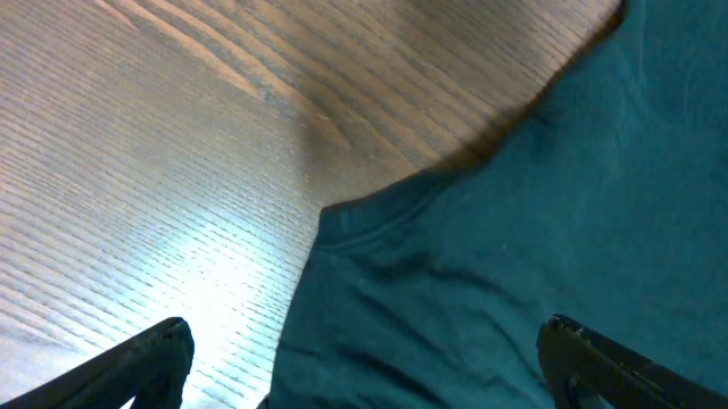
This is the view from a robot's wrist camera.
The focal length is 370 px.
Relative to the jaws, the side-to-side position of the garment at pixel (577, 231) is 14.7 centimetres to the right.
Seen from the camera, the garment at pixel (577, 231) lies at a depth of 25.5 centimetres.
